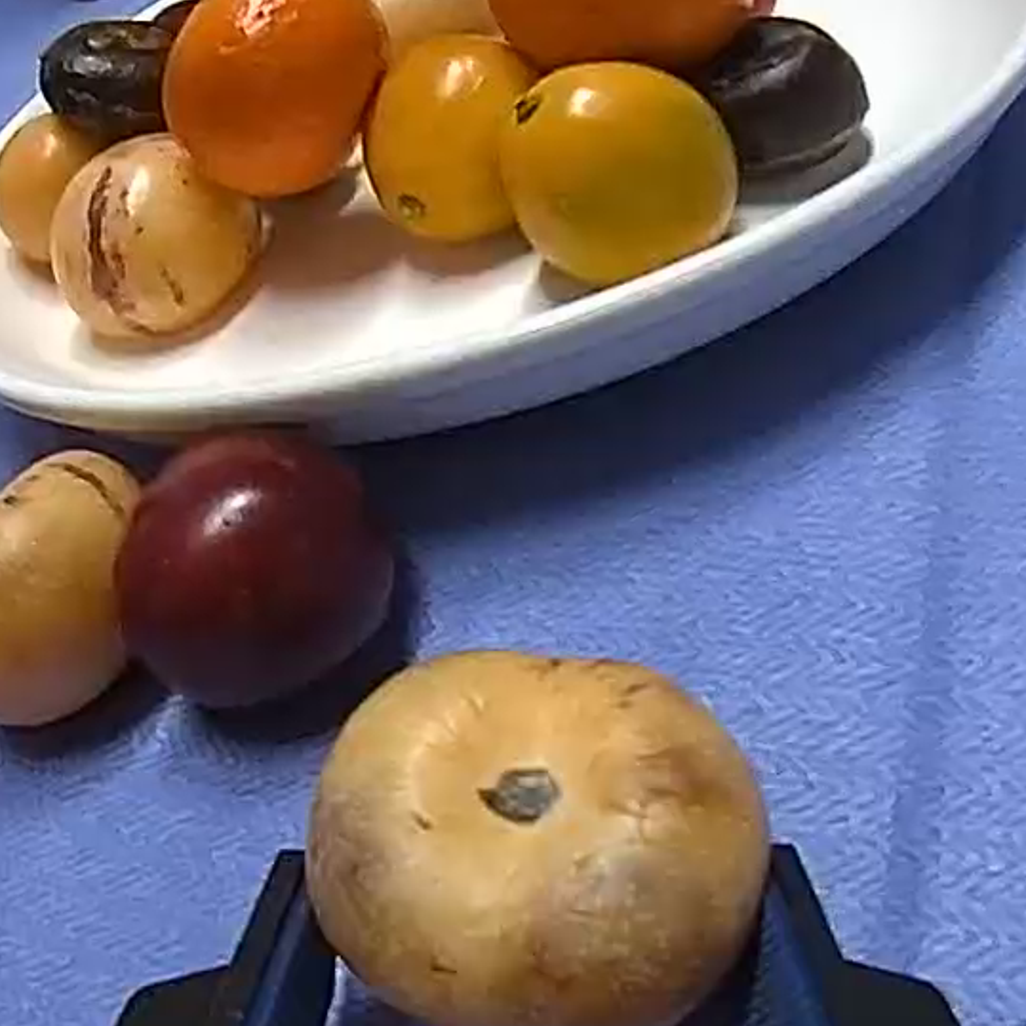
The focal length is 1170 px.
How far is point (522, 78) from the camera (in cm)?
19.4
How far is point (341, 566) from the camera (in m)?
0.152
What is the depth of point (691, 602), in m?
0.159
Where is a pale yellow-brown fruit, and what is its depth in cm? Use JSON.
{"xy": [532, 840], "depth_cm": 10.5}
